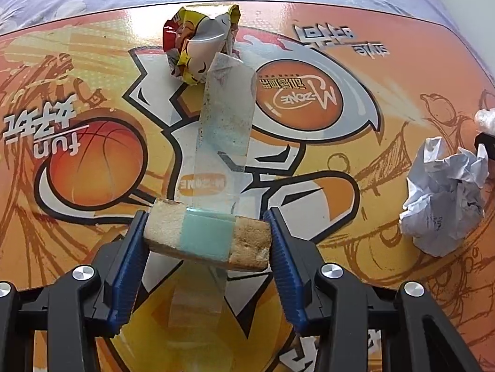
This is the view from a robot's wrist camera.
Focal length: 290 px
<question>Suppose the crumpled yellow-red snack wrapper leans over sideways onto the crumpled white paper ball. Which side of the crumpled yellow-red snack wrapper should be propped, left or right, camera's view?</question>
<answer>right</answer>
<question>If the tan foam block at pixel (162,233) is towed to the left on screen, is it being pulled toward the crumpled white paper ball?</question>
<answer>no</answer>
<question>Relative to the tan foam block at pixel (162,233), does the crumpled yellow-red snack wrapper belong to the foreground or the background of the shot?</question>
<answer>the background</answer>
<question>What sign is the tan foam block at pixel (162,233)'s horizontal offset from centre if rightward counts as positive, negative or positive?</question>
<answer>negative</answer>
